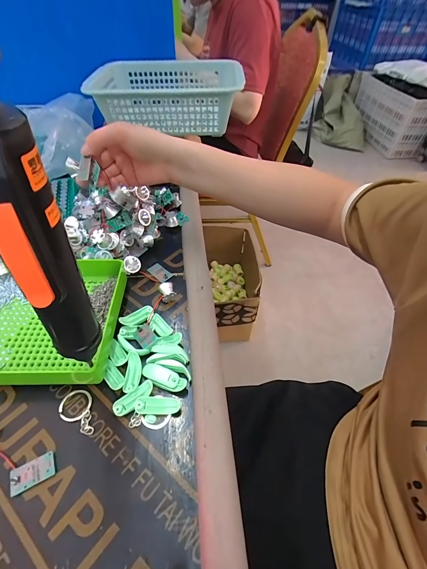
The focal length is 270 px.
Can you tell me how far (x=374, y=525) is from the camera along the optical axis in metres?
0.236

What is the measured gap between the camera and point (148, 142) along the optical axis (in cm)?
30.4

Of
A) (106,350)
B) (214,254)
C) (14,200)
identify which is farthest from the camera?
(214,254)

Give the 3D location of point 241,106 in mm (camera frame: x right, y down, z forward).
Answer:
(82, -520, 789)

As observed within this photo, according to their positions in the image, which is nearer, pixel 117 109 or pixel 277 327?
pixel 117 109

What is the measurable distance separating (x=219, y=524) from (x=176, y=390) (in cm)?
10.9

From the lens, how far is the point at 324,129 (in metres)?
2.426

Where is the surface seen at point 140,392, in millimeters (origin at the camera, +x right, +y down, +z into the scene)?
(-72, 106, 264)

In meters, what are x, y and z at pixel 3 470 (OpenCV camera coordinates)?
(-0.177, 0.157, 0.228)

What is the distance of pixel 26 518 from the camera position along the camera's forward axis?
0.210m

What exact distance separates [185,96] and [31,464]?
49.5cm

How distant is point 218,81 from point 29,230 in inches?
22.72

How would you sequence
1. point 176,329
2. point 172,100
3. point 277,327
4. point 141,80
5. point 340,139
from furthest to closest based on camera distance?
point 340,139 → point 277,327 → point 141,80 → point 172,100 → point 176,329

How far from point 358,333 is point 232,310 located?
0.618 metres

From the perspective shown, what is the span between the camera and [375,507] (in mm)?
243

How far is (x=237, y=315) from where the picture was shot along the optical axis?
37.22 inches

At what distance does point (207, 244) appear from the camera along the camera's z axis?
123.2 centimetres

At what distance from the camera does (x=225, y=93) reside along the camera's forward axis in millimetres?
410

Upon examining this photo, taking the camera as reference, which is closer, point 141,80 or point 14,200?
point 14,200

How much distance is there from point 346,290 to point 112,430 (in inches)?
49.86

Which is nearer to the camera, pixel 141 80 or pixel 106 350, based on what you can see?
pixel 106 350

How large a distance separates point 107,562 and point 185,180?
0.368m

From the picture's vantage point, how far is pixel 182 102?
0.429m
